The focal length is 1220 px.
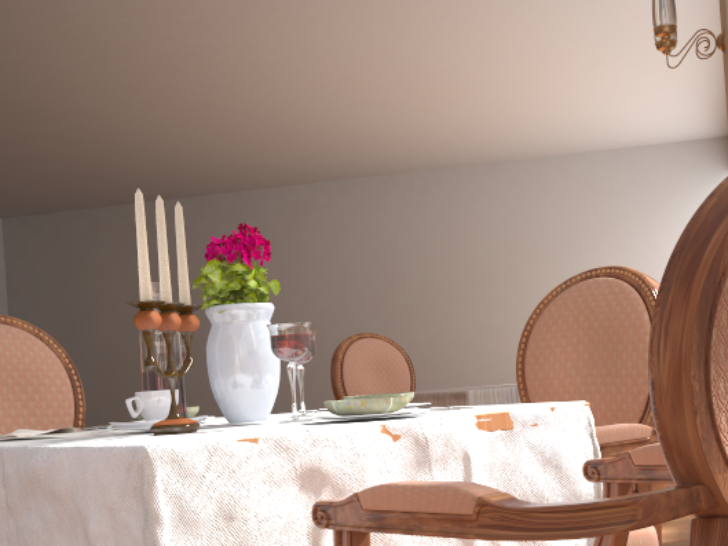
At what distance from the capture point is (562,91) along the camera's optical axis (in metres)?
14.8

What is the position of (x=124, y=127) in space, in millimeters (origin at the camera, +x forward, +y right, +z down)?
(15020, -2901, -1754)

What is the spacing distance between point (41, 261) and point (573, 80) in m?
10.8

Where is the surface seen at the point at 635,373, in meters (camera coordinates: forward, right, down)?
(2.34, 0.52, 0.19)

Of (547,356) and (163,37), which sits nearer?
(547,356)

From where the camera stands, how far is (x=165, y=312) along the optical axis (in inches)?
64.2

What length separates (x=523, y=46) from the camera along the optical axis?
12.6 meters

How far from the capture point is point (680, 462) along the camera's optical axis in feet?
3.54

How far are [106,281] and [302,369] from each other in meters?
19.5

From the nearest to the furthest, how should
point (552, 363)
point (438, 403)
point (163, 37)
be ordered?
point (552, 363) → point (438, 403) → point (163, 37)

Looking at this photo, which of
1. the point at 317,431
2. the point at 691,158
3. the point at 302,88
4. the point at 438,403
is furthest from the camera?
the point at 691,158

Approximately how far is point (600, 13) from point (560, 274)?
305 inches

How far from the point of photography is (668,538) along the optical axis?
16.1ft

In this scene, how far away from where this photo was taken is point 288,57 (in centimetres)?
1240

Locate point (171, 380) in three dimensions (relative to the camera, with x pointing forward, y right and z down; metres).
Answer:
(1.63, -0.26, 0.14)

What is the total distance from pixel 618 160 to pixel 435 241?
3.08m

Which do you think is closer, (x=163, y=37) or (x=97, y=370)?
(x=163, y=37)

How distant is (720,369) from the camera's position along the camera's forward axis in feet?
3.60

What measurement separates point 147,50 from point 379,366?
295 inches

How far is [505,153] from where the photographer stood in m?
18.6

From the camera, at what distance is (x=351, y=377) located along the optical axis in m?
4.96

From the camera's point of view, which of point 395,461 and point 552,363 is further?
point 552,363

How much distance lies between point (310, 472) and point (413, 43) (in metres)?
11.1
